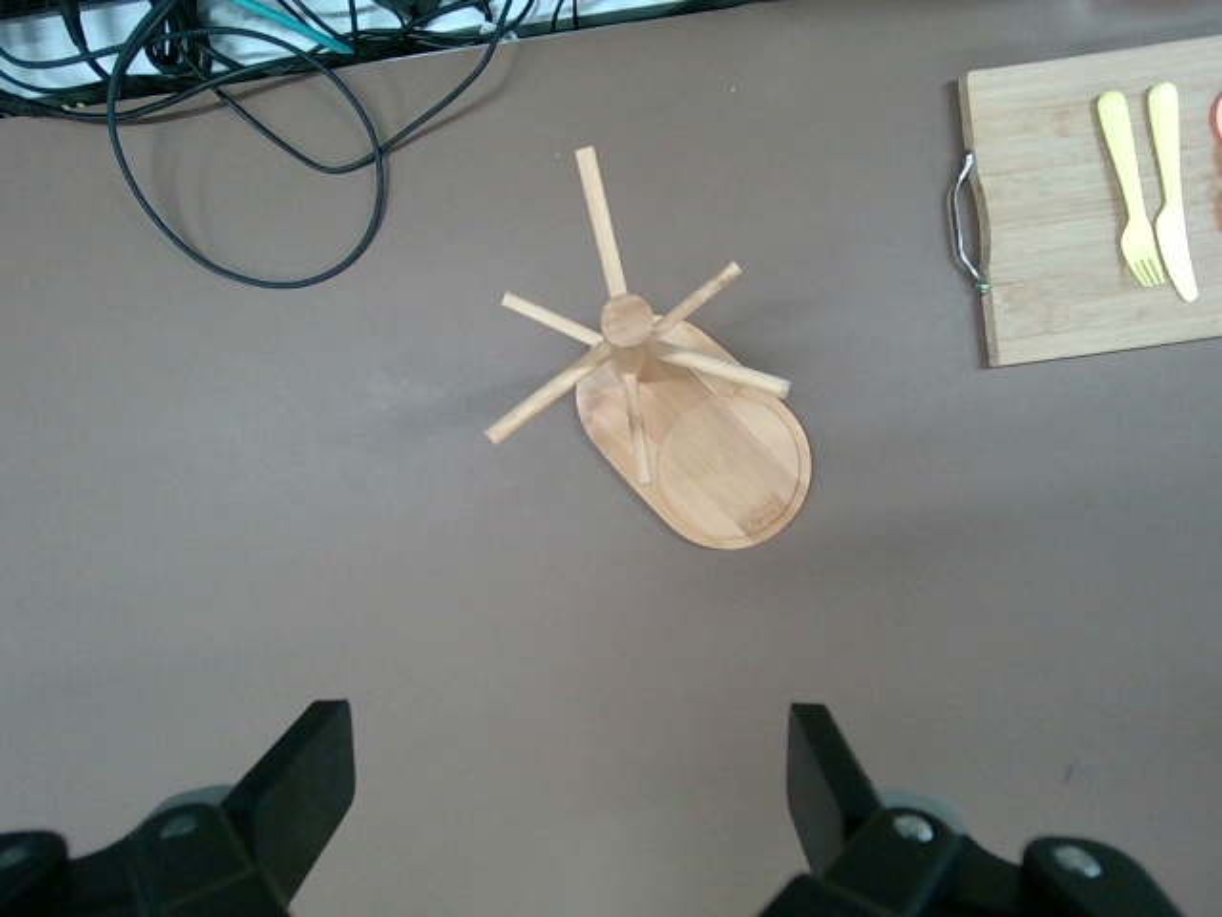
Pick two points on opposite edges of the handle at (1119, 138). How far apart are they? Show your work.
True size ≈ 10.0 cm
Edges: (1109, 92), (1136, 215)
Size in pixels = √((1136 - 1109)² + (215 - 92)²) = 126 px
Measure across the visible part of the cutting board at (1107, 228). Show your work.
True size ≈ 23.7 cm
Edges: (1089, 56), (1120, 348)
Size in pixels = √((1120 - 1089)² + (348 - 56)²) = 294 px
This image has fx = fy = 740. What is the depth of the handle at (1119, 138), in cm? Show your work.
Depth = focal length × true size / size in pixels = 740 × 10.0 / 126 = 58.7 cm
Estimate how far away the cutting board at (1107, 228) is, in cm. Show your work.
Depth = focal length × true size / size in pixels = 740 × 23.7 / 294 = 59.7 cm
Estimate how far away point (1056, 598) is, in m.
0.631
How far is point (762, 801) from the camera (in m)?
0.642
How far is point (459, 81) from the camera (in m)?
0.612
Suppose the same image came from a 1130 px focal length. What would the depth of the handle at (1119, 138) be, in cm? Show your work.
Depth = focal length × true size / size in pixels = 1130 × 10.0 / 126 = 89.7 cm
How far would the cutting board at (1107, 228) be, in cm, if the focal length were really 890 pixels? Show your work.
Depth = focal length × true size / size in pixels = 890 × 23.7 / 294 = 71.7 cm
